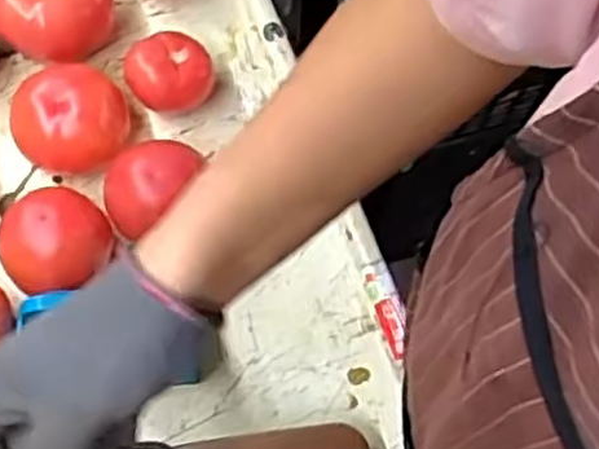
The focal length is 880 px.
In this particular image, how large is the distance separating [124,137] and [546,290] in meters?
0.42

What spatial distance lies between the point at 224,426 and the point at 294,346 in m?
0.07

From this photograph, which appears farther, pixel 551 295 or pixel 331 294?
pixel 331 294

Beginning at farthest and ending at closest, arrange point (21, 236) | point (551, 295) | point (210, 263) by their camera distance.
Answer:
1. point (21, 236)
2. point (210, 263)
3. point (551, 295)

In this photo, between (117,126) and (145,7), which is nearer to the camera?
(117,126)

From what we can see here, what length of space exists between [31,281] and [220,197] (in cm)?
24.0

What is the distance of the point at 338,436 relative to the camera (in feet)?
1.74

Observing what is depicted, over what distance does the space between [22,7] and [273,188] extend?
1.084ft

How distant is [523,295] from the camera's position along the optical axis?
0.26 metres

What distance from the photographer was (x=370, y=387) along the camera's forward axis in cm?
58.1

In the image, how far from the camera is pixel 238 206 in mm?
368

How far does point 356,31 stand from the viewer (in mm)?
392

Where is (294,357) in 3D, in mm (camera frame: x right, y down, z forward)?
(-3, 89, 587)

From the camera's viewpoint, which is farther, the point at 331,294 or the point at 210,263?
the point at 331,294

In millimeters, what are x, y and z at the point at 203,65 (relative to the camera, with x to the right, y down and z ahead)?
(-68, -114, 624)

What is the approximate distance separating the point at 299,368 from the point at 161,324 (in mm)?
242

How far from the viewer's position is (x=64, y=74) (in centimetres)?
60.5

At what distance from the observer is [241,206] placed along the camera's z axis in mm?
368

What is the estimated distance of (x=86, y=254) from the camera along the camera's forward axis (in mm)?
556

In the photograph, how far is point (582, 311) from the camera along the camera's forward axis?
0.24 meters

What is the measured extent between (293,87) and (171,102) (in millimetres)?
254

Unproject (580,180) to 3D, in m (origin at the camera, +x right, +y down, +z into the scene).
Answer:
(0.078, -0.012, 0.243)

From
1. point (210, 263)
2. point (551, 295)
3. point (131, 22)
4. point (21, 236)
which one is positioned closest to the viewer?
point (551, 295)
